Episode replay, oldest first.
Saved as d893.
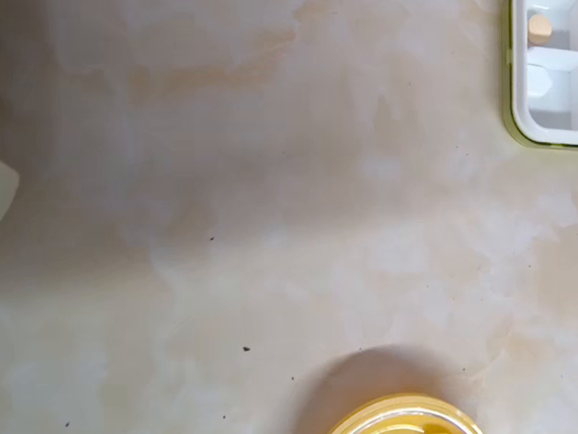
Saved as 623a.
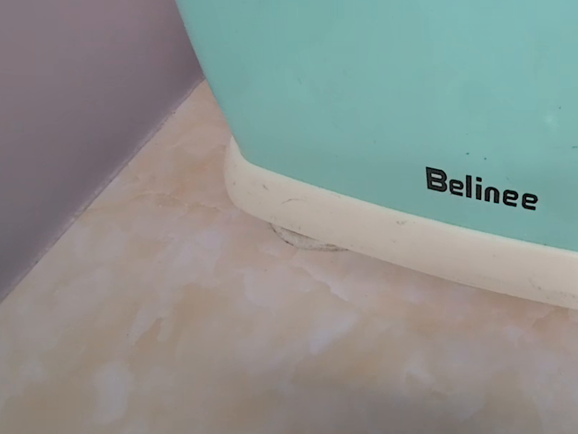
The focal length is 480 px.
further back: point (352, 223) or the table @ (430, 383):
point (352, 223)
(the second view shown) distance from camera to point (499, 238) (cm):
17.6
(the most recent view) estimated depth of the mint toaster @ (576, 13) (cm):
9.8
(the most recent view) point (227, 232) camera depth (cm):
26.1
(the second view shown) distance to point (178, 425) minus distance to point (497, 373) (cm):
2.9
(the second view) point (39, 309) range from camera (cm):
26.0
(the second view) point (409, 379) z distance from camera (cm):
18.4
